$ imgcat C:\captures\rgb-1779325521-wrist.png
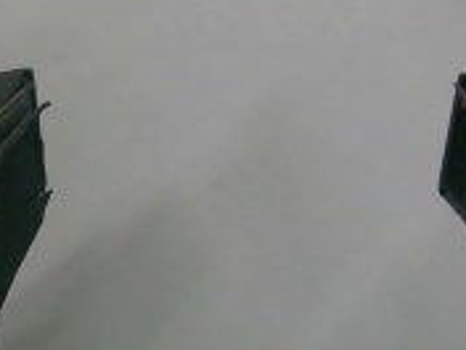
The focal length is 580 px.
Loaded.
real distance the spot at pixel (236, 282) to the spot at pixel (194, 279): 1.0 centimeters
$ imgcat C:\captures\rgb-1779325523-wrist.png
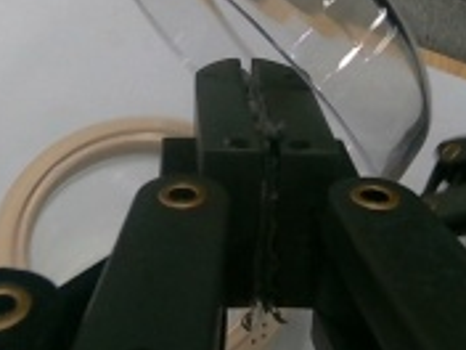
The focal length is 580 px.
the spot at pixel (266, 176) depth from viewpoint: 9.0 centimeters
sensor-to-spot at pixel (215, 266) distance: 6.6 centimeters
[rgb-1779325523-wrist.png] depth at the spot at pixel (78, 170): 16.4 centimeters
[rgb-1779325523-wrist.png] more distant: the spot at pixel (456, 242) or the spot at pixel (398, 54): The spot at pixel (398, 54)
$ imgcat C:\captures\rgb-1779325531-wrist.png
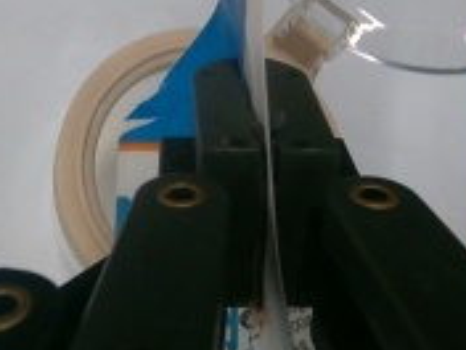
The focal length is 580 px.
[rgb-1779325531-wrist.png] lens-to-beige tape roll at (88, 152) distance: 14.3 centimeters
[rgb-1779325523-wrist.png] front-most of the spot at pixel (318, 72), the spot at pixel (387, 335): The spot at pixel (387, 335)
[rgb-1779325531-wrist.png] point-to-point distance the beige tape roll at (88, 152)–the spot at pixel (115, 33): 12.1 centimeters
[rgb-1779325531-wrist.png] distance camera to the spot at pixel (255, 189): 8.7 centimeters
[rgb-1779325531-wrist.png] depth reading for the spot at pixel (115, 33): 24.9 centimeters
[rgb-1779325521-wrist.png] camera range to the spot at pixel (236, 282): 14.1 centimeters
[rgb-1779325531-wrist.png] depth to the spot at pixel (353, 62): 28.5 centimeters
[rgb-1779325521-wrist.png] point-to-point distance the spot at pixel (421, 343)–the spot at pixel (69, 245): 8.7 centimeters
